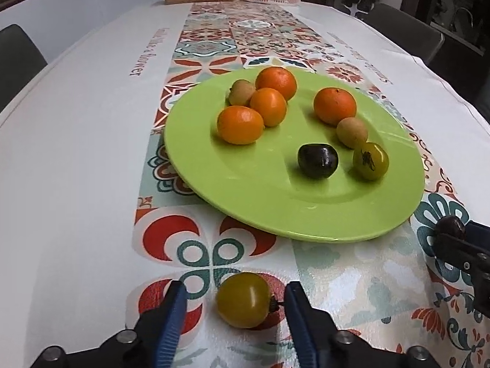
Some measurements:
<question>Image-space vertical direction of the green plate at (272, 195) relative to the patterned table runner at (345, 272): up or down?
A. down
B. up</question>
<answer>B</answer>
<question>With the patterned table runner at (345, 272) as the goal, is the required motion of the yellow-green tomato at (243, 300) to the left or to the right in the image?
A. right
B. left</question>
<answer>A</answer>
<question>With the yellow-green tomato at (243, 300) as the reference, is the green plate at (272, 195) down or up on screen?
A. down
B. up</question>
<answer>B</answer>
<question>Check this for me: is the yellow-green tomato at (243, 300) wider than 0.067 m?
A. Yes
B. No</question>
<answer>B</answer>
